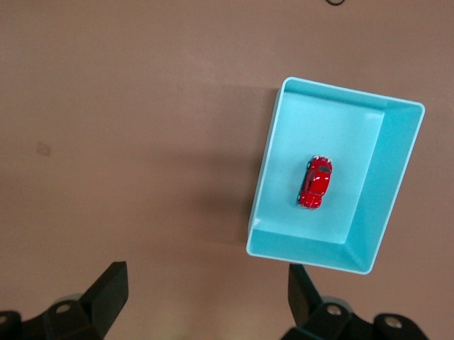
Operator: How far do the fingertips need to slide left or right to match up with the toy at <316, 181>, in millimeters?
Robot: 184 right
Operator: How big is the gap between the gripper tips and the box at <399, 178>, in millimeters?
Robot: 434
